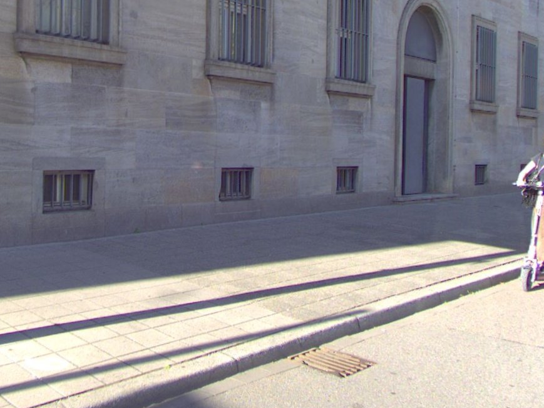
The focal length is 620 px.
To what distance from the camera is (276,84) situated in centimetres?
1103

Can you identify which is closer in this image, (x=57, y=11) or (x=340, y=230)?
(x=57, y=11)

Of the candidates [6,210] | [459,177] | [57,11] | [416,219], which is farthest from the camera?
[459,177]

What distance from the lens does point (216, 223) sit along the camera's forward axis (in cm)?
990

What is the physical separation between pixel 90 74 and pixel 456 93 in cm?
1108

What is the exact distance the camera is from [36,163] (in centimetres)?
738

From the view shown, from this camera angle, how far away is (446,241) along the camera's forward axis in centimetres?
989

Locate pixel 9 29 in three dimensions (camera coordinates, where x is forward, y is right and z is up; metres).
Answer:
(6.92, -3.14, 2.01)

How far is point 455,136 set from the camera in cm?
1665

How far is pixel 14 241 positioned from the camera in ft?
23.6

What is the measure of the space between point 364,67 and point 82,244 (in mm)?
7936

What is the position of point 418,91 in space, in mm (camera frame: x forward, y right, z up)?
(15657, 3379, 2598)

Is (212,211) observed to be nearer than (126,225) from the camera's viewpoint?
No

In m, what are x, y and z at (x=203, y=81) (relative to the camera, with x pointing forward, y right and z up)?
(9.60, -1.07, 1.85)

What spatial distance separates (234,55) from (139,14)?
7.03ft

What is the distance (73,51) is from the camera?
7566 millimetres

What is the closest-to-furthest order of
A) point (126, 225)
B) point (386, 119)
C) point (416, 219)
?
point (126, 225) < point (416, 219) < point (386, 119)

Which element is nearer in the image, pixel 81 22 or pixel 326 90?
pixel 81 22

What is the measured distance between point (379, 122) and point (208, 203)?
5.32m

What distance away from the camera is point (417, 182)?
15.9m

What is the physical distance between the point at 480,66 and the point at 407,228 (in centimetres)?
843

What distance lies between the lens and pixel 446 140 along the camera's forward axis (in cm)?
1662

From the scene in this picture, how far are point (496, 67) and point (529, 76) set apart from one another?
2.44m
